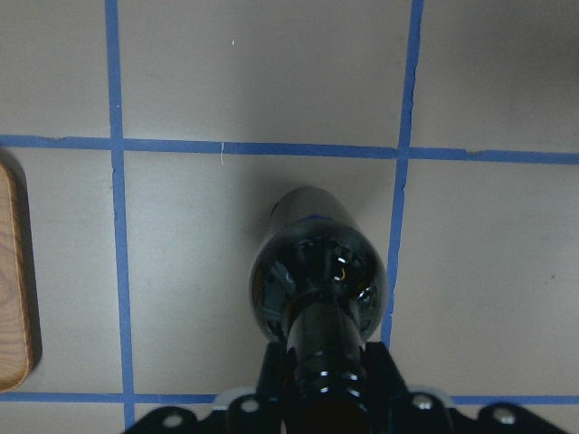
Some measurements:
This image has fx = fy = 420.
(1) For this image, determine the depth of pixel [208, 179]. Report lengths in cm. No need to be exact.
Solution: 36 cm
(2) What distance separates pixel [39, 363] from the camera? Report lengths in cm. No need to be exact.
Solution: 39 cm
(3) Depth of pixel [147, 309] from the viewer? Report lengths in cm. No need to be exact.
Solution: 38 cm
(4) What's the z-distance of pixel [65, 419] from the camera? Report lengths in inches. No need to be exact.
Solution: 16 in
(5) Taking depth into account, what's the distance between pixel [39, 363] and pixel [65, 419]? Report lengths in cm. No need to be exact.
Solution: 6 cm
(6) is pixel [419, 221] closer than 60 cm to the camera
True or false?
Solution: true
